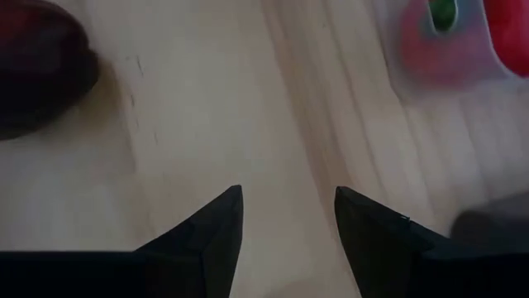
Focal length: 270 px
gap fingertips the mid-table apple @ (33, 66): 129 mm
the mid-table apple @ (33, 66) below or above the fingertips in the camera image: above
